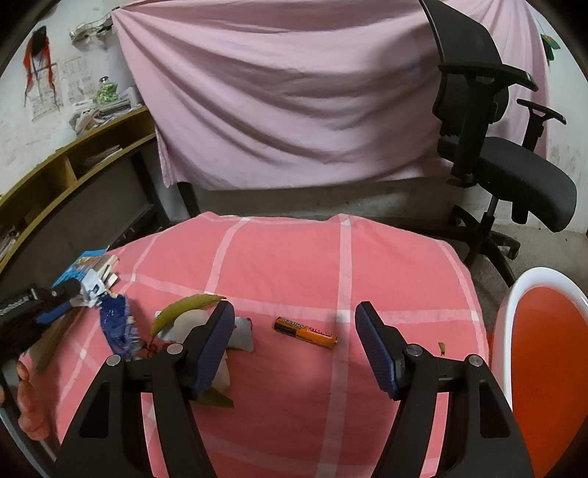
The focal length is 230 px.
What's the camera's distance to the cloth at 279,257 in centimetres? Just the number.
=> 18
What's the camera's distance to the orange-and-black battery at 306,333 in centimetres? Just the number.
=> 13
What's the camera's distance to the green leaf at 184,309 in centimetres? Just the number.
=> 13
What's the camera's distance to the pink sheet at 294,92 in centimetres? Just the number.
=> 65
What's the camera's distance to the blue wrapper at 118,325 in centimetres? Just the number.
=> 12
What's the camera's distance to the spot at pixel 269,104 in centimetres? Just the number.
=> 70
